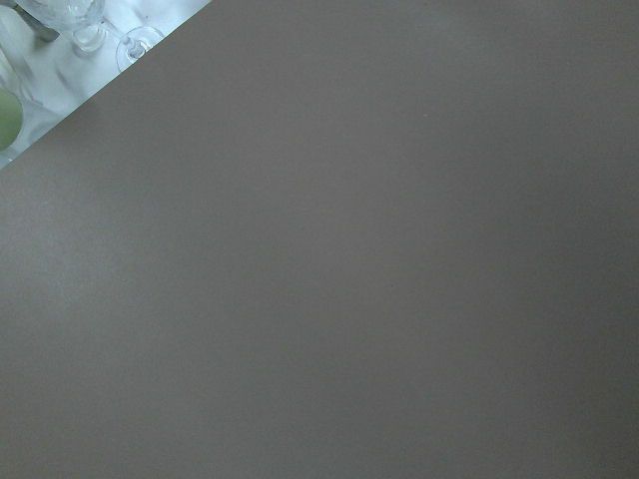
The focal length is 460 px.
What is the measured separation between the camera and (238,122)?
0.434 m

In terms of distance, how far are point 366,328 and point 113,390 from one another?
248mm

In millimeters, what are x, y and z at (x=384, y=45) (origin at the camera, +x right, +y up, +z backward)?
(57, 174, -410)

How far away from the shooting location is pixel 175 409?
1.386 feet

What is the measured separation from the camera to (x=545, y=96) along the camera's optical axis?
37.8 cm

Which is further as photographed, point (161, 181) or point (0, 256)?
point (0, 256)

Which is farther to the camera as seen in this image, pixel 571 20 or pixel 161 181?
pixel 161 181

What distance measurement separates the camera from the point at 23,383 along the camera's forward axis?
18.05 inches

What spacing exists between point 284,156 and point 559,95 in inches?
9.25

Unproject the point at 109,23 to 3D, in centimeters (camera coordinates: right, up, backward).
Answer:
(-27.5, 28.6, -60.5)

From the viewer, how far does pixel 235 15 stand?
1.463 feet

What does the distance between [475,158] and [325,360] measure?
0.212 metres

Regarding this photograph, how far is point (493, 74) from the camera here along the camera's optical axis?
38.8 cm

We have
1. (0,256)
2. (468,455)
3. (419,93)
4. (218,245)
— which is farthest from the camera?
(0,256)

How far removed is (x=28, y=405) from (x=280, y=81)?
1.309 ft

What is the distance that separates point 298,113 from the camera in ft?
1.384

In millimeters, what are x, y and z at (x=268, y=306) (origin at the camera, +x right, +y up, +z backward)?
(-46, -58, -413)

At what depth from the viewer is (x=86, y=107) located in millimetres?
472

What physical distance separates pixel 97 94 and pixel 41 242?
0.161 m

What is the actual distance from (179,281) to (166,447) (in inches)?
5.91

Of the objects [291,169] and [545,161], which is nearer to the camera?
[545,161]

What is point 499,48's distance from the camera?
15.30 inches

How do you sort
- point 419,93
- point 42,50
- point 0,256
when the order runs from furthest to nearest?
1. point 42,50
2. point 0,256
3. point 419,93
